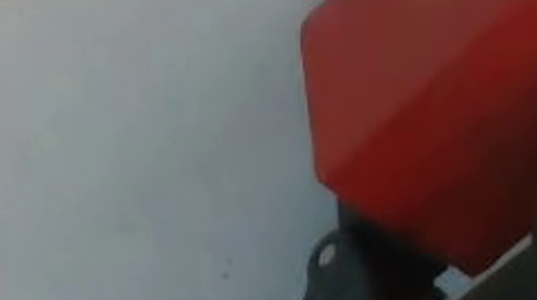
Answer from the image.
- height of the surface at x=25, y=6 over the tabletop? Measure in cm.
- 0.0 centimetres
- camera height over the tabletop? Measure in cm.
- 24.3 centimetres
